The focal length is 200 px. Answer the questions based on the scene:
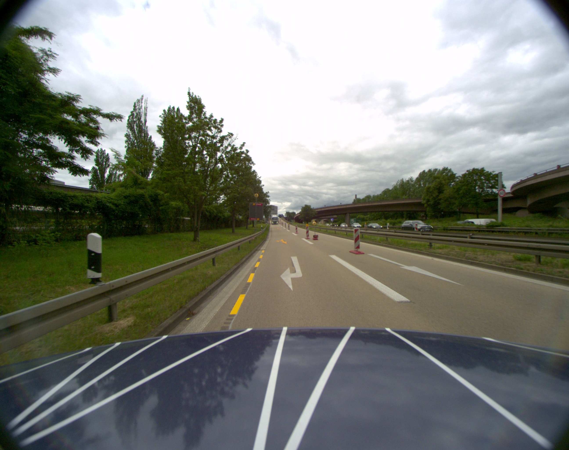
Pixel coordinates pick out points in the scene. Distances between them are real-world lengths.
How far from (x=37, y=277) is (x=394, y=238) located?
14.9m

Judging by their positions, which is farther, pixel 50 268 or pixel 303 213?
pixel 303 213

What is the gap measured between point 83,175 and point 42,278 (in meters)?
5.63

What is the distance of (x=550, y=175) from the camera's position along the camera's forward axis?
29105 millimetres

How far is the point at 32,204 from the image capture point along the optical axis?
8662mm

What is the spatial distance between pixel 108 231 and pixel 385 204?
71982mm

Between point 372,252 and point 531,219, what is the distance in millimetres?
42356

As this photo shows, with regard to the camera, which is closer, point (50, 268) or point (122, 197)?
point (50, 268)

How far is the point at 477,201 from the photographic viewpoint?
42263mm

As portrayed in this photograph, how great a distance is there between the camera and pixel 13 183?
25.4 ft

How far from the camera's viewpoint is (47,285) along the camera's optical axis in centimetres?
455

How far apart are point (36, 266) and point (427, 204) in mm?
68437

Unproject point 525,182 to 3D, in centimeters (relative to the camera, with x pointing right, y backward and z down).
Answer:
(4263, -3553, -796)

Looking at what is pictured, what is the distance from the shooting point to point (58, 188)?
910 cm

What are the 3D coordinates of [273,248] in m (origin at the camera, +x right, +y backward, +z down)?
(-0.87, -13.99, 1.52)

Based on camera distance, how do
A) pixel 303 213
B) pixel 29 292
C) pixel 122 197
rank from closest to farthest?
pixel 29 292 < pixel 122 197 < pixel 303 213

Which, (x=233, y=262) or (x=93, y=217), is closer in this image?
(x=233, y=262)

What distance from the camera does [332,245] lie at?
14884 mm

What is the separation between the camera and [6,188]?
654 centimetres

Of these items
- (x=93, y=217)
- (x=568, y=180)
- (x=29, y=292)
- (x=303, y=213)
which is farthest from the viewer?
(x=303, y=213)

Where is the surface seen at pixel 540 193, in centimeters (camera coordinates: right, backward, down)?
(4619, -3627, -608)

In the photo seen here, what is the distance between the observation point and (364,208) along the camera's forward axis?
73520 millimetres

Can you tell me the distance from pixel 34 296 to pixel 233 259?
5.34 metres
